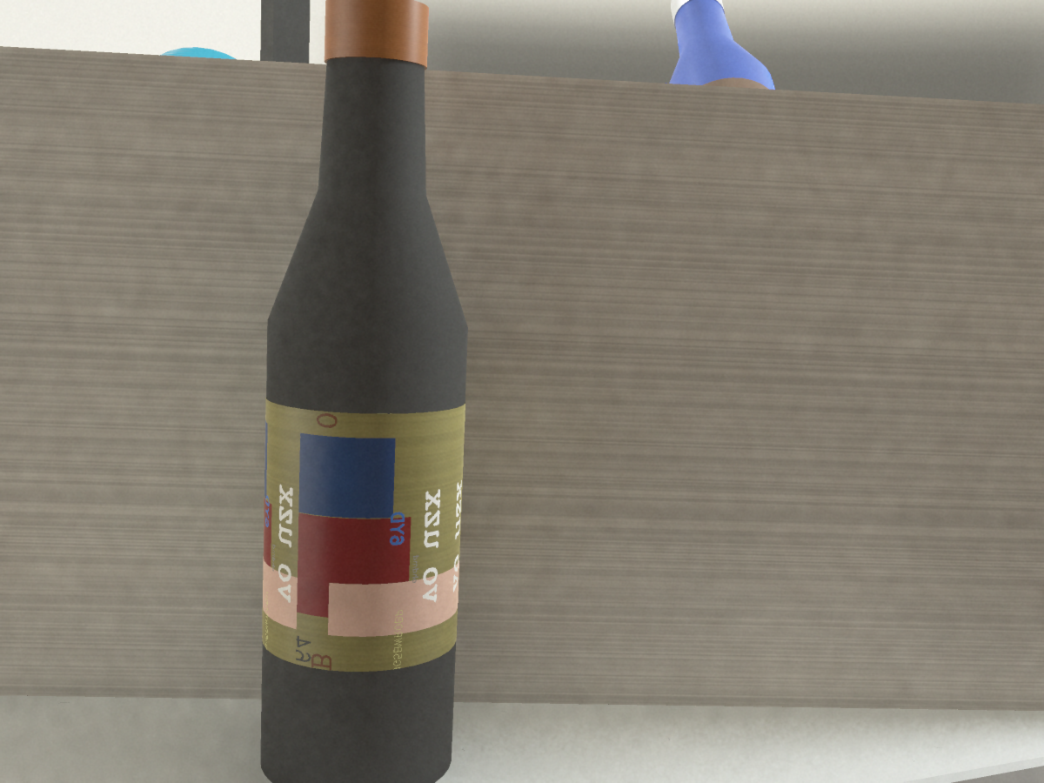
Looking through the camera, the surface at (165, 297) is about 382 mm away.
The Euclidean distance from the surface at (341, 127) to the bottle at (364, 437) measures 88 mm.
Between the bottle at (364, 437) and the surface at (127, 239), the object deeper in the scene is the surface at (127, 239).
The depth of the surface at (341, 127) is 323 mm.
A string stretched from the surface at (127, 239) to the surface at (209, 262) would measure 28 mm.
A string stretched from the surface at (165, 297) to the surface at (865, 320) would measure 241 mm.
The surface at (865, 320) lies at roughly 399 mm from the camera.
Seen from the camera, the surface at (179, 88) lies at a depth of 373 mm.
